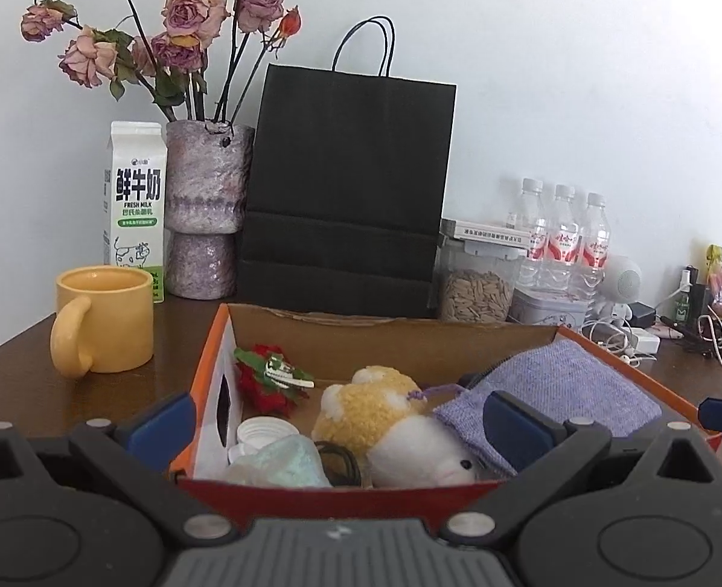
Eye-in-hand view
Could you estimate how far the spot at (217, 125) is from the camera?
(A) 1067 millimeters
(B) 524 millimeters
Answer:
B
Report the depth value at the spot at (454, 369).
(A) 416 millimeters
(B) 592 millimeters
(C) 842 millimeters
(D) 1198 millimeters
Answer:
A
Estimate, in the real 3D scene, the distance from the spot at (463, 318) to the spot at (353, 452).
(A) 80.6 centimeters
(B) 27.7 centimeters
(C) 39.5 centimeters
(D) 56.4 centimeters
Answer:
C
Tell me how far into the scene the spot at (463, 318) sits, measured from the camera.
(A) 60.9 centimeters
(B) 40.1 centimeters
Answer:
A
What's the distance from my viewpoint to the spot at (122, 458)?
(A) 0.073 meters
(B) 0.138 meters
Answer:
A
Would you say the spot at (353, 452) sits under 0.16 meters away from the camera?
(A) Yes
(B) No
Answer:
B
